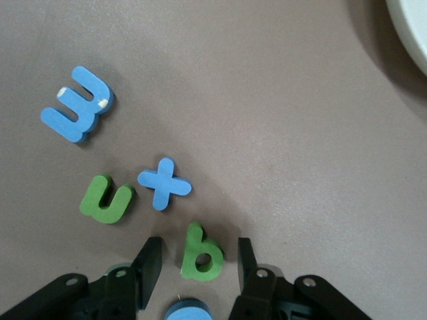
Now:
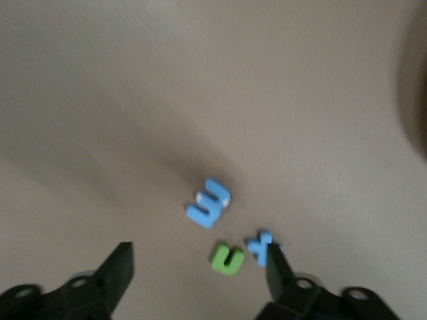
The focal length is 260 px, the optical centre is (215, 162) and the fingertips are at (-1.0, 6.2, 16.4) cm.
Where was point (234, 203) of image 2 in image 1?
[120, 109]
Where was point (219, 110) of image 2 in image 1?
out of view
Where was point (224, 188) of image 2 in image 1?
[101, 80]
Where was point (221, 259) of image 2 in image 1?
[94, 197]
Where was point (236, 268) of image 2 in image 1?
[118, 211]
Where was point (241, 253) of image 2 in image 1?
[128, 188]
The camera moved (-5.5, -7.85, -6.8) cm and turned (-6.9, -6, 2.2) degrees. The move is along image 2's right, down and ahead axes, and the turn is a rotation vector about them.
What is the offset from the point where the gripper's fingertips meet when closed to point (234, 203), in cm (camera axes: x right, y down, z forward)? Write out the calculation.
In image 1: (120, 109)
Lens distortion: small
Corrected for the turn = (120, 109) rotated by (6.9, 6, -2.2) degrees = (145, 81)
Shift in y = 81 - 203 = -122 px
Pixels from centre = 81 - 162 = -81 px
Depth = (focal length * move down - pixels from centre * move ahead) / shift = (260 * (-7.85) - (-81) * (-6.8)) / (-122) = (-2041 - 550.8) / (-122) = -2591.8 / (-122) = 21.2 cm
Right of the camera = (x - centre x) * depth / focal length = (234 - 215) * 21.2 / 260 = 1.5 cm
Down from the camera = (y - centre y) * depth / focal length = (203 - 162) * 21.2 / 260 = 3.3 cm
From the fingertips = (right, down, depth) - fingertips = (1.5, 3.3, 21.2) - (-1.0, 6.2, 16.4) = (2.5, -2.9, 4.8) cm
Between the fingers? no
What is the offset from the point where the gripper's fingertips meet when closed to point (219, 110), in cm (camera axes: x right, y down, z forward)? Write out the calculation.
In image 1: out of view, so can't triangulate
Depth ≈ 19.7 cm
Right of the camera = (x - centre x) * depth / focal length = (219 - 215) * 19.7 / 260 = 0.3 cm
Down from the camera = (y - centre y) * depth / focal length = (110 - 162) * 19.7 / 260 = -3.9 cm
From the fingertips = (right, down, depth) - fingertips = (0.3, -3.9, 19.7) - (-1.0, 6.2, 16.4) = (1.3, -10.1, 3.3) cm
Between the fingers? no
